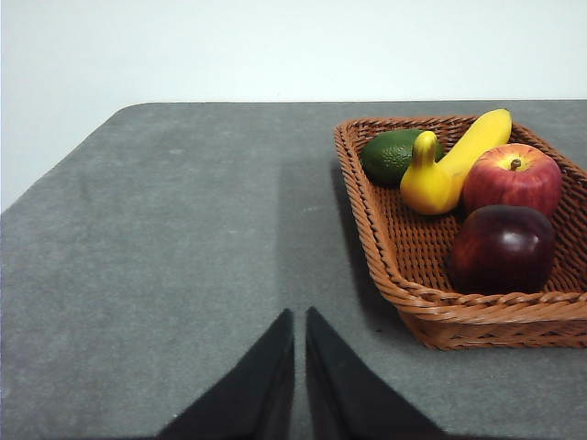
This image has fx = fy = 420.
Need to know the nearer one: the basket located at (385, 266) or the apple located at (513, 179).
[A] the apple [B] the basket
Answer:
B
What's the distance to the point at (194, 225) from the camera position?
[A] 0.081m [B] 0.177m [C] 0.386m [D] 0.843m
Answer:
C
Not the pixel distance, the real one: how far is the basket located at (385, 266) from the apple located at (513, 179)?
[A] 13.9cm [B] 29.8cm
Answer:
A
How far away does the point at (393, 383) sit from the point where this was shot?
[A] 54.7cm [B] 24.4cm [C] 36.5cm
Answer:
B
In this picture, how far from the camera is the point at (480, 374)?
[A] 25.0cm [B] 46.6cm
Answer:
A
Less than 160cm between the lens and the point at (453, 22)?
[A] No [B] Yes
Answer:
B
